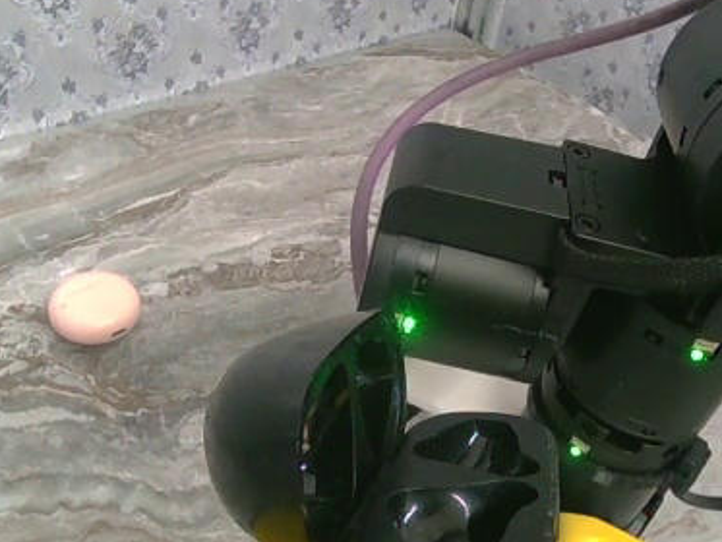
The 3D distance between the surface at (450, 0) and the black charging case near (457, 523) comes to eighty-seven centimetres.
From the lens, the surface at (604, 457) is about twenty-three centimetres away.
The segment joining the surface at (281, 264) and the surface at (206, 31) has a length of twenty-six centimetres.
The distance between the camera and the surface at (450, 0) comes out to eighty-seven centimetres.
The estimated distance from the surface at (604, 457) to the surface at (599, 12) is sixty-eight centimetres.
The black charging case near (457, 523) appears at a camera distance of seven centimetres.
Ranking the surface at (649, 486) and the surface at (206, 31) by depth, the farther comes out as the surface at (206, 31).
Seen from the camera, the surface at (281, 264) lies at a depth of fifty-one centimetres.
